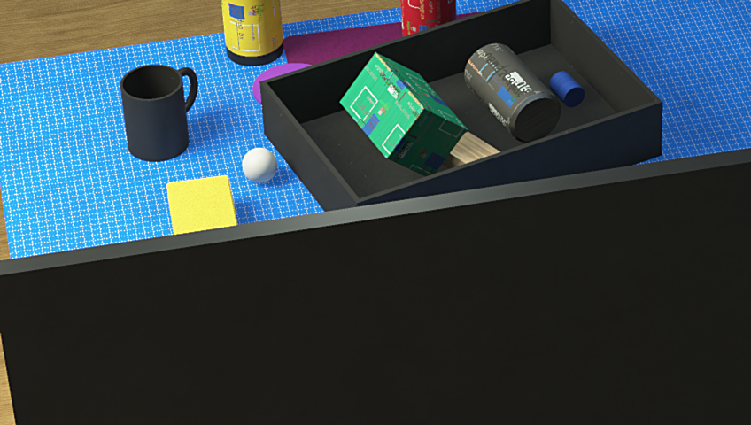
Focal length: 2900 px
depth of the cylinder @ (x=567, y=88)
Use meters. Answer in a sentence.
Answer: The camera sees the cylinder @ (x=567, y=88) at a depth of 3.36 m.
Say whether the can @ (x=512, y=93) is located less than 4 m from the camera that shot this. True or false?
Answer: true
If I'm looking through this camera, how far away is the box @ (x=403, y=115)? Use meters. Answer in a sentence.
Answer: The z-distance from the camera to the box @ (x=403, y=115) is 3.23 m.
